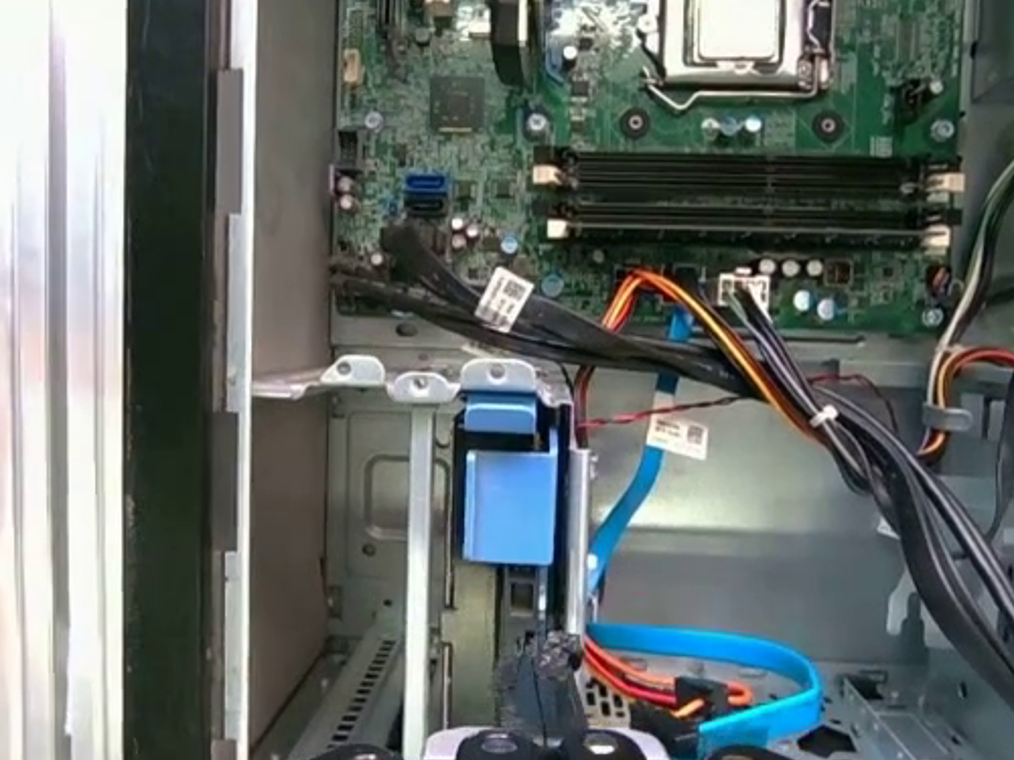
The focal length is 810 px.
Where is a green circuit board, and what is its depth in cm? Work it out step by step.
Pixel: (428, 106)
Endpoints: (339, 85), (959, 109)
Apparent size = √((959 - 339)² + (109 - 85)²) = 620 px
Physical size ≈ 24.4 cm
Distance from the camera = focal length · physical size / apparent size = 810 · 24.4 / 620 = 31.9 cm
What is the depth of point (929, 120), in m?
0.310
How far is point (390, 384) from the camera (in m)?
0.190
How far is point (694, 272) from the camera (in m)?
0.292
